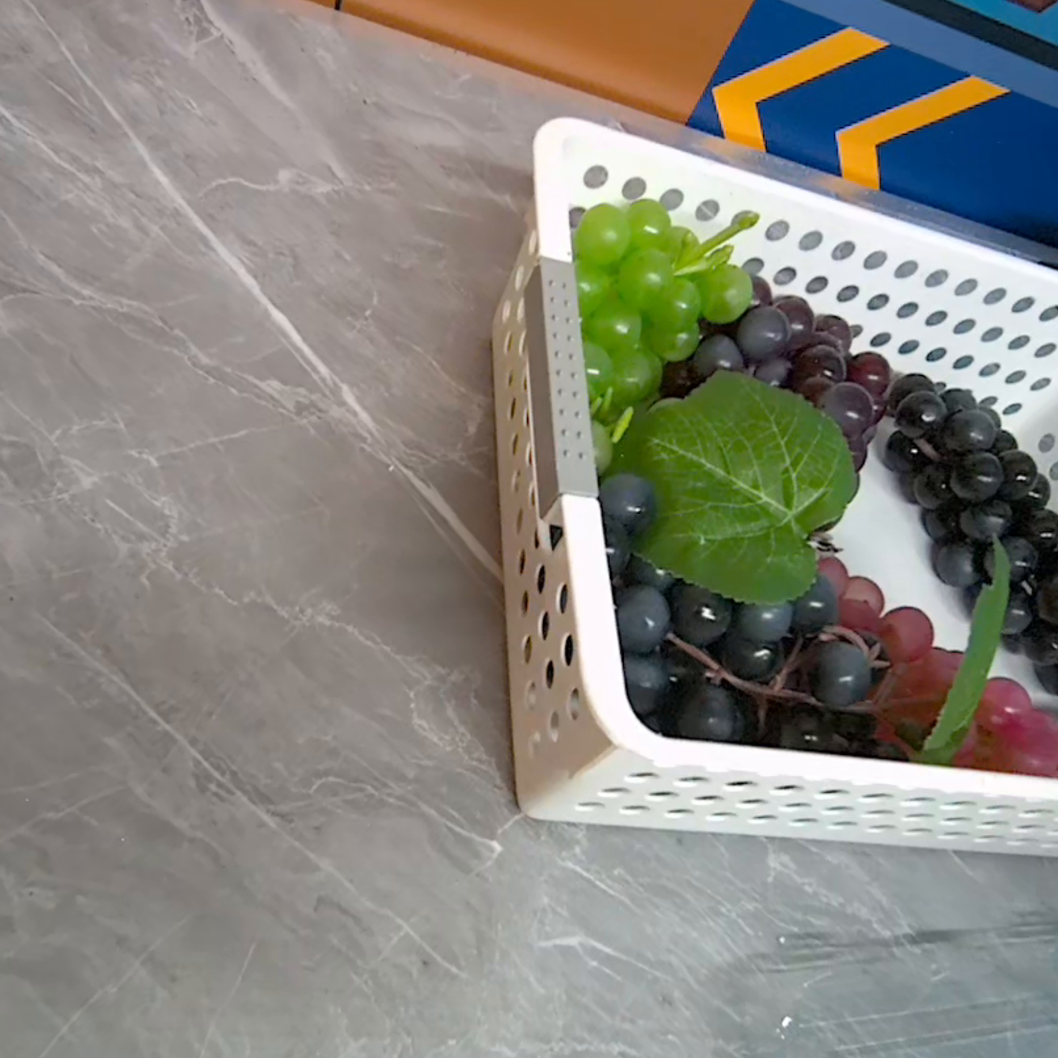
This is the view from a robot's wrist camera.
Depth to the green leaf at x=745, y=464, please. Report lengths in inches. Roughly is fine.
11 inches

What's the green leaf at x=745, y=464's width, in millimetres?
65 millimetres

